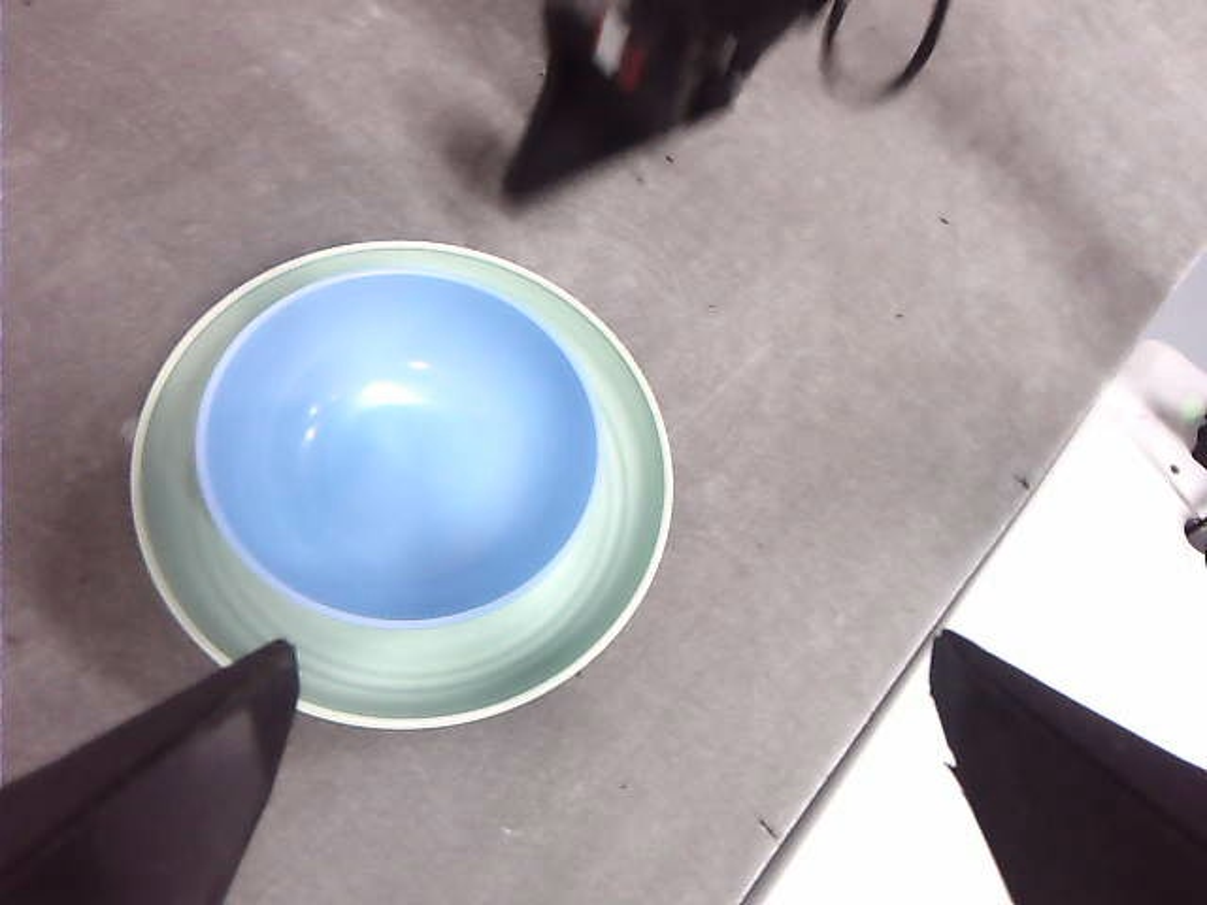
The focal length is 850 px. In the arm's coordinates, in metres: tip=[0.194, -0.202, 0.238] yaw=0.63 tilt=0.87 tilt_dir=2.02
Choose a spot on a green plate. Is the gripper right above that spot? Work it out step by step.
Green plate: at (462, 670)
Spot straight below the gripper: (497, 815)
Error right in the picture ≈ -0.017 m
Error up in the picture ≈ 0.050 m
Picture right, in the arm's axes = (cos(yaw), sin(yaw)) = (cos(0.63), sin(0.63)) = (0.808, 0.589)
Picture up, in the arm's axes = (-sin(yaw), cos(yaw)) = (-0.589, 0.808)
Move = error right × picture right + error up × picture up = -0.017 × (0.808, 0.589) + 0.050 × (-0.589, 0.808) = (-0.043, 0.030) m
Target = tip + move = (0.194, -0.202) + (-0.043, 0.030) = (0.151, -0.172) m
Distance to move = √((-0.043)² + 0.030²) = 0.052 m
Lined up (within 0.02 m)? 0.052 ≥ 0.02, so no
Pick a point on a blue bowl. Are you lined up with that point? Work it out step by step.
Blue bowl: at (396, 425)
Spot straight below the gripper: (497, 815)
Error right in the picture ≈ -0.052 m
Error up in the picture ≈ 0.147 m
Picture right, in the arm's axes = (cos(yaw), sin(yaw)) = (cos(0.63), sin(0.63)) = (0.808, 0.589)
Picture up, in the arm's axes = (-sin(yaw), cos(yaw)) = (-0.589, 0.808)
Move = error right × picture right + error up × picture up = -0.052 × (0.808, 0.589) + 0.147 × (-0.589, 0.808) = (-0.129, 0.088) m
Target = tip + move = (0.194, -0.202) + (-0.129, 0.088) = (0.065, -0.114) m
Distance to move = √((-0.129)² + 0.088²) = 0.156 m
Lined up (within 0.02 m)? 0.156 ≥ 0.02, so no
